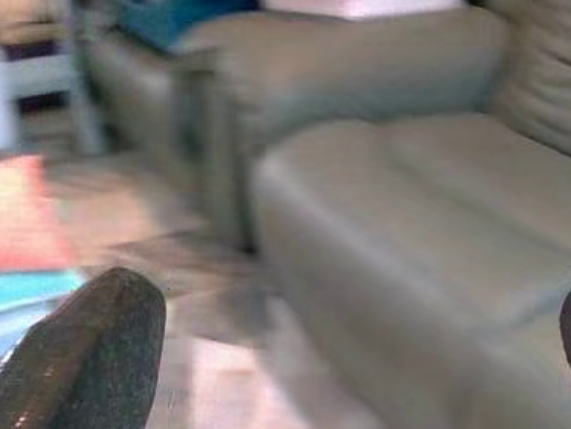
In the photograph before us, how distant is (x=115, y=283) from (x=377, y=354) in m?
0.819

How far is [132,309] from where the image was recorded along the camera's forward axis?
0.083 metres

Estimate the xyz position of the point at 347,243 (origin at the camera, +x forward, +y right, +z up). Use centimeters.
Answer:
(86.0, 8.6, -4.1)

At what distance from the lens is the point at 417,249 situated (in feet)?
2.612

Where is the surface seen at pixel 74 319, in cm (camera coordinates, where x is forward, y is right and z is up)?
(7.7, -2.6, -1.3)

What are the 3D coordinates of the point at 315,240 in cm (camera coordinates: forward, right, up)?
(91.2, 4.4, -3.9)

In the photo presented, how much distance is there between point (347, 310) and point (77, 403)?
2.758 ft

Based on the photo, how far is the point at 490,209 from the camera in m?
0.854

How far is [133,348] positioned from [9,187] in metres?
0.985

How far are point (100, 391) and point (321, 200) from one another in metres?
0.842

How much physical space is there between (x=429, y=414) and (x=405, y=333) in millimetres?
116

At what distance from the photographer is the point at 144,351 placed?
0.090 metres

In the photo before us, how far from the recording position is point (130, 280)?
0.089 metres

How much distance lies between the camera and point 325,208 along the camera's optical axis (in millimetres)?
900

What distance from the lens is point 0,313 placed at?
95.4 cm

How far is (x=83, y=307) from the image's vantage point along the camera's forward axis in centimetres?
8.0

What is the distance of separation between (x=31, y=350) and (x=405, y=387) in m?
0.815

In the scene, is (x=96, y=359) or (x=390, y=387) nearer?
(x=96, y=359)

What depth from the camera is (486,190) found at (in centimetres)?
89.9

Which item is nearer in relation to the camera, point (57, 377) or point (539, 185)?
point (57, 377)
